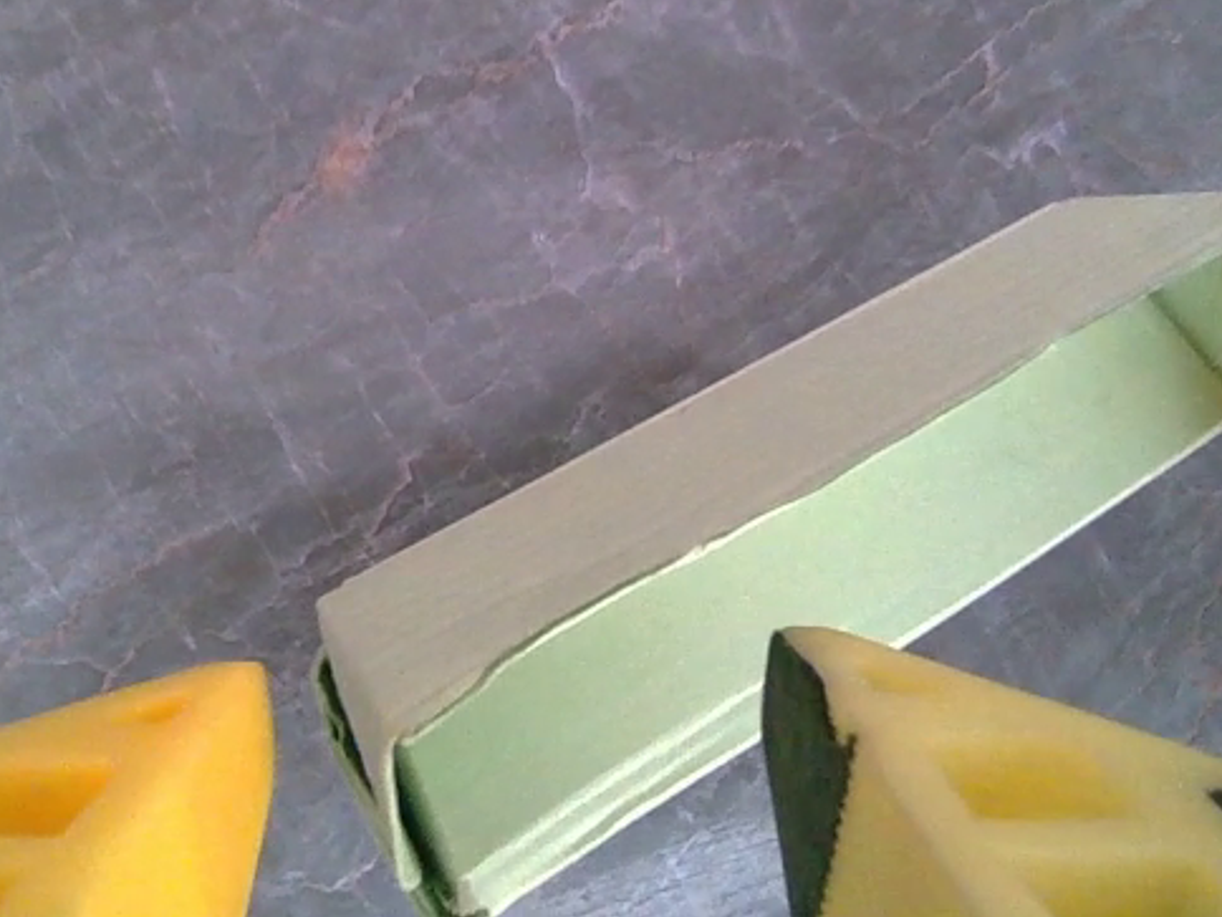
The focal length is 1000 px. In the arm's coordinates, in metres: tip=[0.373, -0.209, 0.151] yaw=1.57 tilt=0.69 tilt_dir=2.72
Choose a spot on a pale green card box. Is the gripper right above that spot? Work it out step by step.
Pale green card box: pixel (541, 731)
Spot straight below the gripper: (451, 646)
Gap right in the image ≈ 0.015 m
Gap up in the image ≈ -0.013 m
Image right, in the arm's axes = (cos(yaw), sin(yaw)) = (cos(1.57), sin(1.57)) = (0.001, 1.000)
Image up, in the arm's axes = (-sin(yaw), cos(yaw)) = (-1.000, 0.001)
Move = gap right * image right + gap up * image up = 0.015 * (0.001, 1.000) + (-0.013) * (-1.000, 0.001) = (0.013, 0.015) m
New position = tip + move = (0.373, -0.209) + (0.013, 0.015) = (0.386, -0.194) m
Length of the move = sqrt(0.013^2 + 0.015^2) = 0.01985 m
Lined up (within 0.02 m)? 0.01985 < 0.02, so yes
